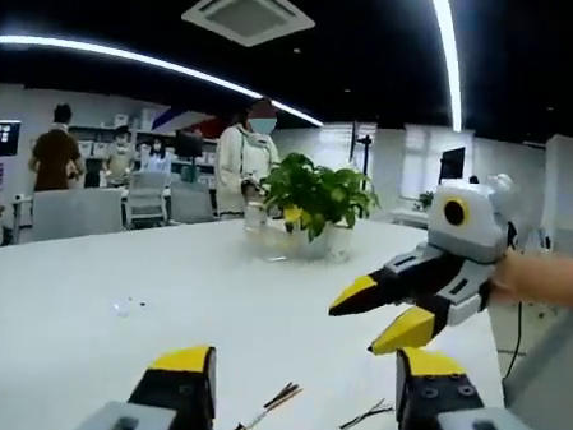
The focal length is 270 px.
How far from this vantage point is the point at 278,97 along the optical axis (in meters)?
4.948

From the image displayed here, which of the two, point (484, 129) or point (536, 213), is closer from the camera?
point (536, 213)

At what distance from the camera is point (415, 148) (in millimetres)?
5067

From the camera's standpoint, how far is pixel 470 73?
2551mm

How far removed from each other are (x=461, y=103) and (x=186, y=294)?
187.08 inches

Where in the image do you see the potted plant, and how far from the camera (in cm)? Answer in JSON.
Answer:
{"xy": [312, 204], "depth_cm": 79.0}

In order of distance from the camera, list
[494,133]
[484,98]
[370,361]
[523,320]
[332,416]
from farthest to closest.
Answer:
[494,133] > [484,98] > [523,320] > [370,361] > [332,416]

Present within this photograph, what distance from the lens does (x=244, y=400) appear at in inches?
9.88

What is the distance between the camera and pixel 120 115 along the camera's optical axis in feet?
14.825

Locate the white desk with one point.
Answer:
(59, 329)

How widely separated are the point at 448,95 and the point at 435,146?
5.132 feet

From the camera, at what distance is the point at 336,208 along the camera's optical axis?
799 millimetres

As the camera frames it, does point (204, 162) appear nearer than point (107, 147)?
No

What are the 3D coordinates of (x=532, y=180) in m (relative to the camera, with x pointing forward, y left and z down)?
(3.417, -4.543, -0.714)

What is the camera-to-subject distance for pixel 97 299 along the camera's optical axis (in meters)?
0.411

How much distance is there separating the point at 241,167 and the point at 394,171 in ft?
14.918

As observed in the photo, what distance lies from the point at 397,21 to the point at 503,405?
3000 millimetres

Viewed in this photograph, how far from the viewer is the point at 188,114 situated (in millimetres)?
5580

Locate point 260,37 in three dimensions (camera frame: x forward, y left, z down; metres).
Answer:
(2.550, 0.329, -1.989)
